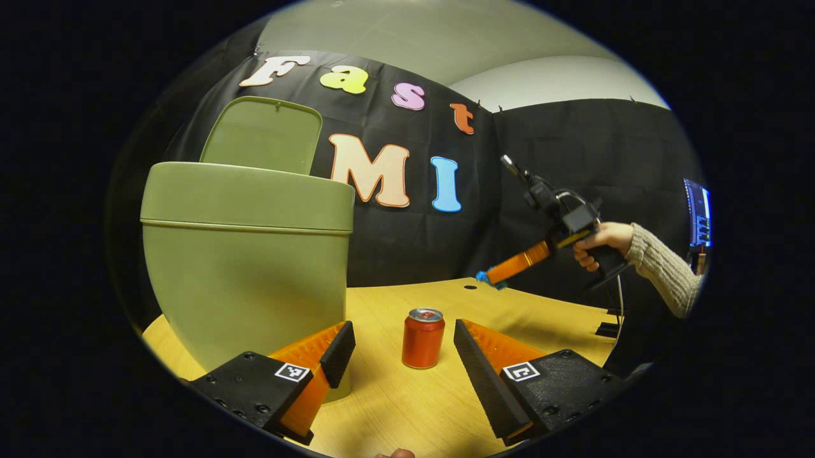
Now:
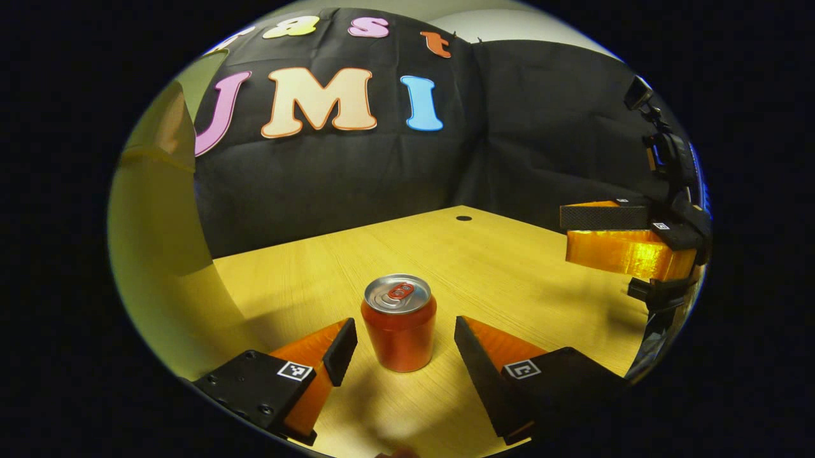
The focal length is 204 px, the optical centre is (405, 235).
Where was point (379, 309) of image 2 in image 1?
[418, 321]
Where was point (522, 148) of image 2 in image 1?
[526, 226]
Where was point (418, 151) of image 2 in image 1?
[438, 229]
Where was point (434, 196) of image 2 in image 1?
[446, 273]
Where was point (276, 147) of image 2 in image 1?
hidden
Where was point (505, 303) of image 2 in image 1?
hidden
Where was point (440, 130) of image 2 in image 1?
[458, 211]
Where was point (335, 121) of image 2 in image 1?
[378, 196]
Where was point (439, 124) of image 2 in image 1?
[458, 206]
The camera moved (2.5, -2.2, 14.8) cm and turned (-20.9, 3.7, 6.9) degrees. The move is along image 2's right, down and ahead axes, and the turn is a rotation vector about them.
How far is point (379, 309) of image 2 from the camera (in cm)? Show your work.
Same point in image 1: (418, 321)
Lens distortion: too large to triangulate
Depth ≈ 11.4 cm
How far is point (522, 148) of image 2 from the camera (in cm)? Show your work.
Same point in image 1: (526, 226)
Lens distortion: too large to triangulate
Depth ≈ 62.7 cm
